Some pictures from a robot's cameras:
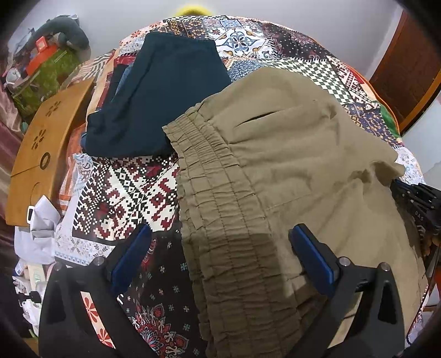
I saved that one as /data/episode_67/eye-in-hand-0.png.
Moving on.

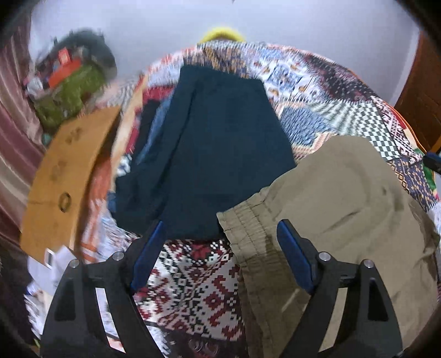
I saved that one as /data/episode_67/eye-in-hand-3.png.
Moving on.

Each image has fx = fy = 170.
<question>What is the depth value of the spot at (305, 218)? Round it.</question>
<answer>14cm</answer>
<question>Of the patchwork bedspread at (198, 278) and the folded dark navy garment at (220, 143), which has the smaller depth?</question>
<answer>the patchwork bedspread</answer>
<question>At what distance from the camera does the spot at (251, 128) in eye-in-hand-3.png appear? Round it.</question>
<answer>25cm</answer>
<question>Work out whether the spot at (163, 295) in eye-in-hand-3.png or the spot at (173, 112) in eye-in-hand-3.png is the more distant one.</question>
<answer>the spot at (173, 112) in eye-in-hand-3.png</answer>
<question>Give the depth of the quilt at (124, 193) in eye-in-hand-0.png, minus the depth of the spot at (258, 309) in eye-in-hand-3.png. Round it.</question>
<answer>13cm</answer>
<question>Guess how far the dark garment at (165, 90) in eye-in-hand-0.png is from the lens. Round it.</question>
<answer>25cm</answer>
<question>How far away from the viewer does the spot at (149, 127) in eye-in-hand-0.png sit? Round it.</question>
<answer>23cm</answer>
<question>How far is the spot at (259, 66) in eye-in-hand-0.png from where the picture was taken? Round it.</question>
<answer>28cm</answer>
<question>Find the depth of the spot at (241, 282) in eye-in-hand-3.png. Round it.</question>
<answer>15cm</answer>
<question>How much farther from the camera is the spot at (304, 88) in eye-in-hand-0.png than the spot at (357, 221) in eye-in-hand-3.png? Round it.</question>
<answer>7cm</answer>
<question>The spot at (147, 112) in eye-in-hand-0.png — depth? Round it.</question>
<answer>23cm</answer>
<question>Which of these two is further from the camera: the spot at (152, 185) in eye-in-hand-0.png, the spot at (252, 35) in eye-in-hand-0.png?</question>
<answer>the spot at (252, 35) in eye-in-hand-0.png</answer>
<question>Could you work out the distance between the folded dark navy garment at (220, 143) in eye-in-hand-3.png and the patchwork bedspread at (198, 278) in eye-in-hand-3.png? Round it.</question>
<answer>18cm</answer>
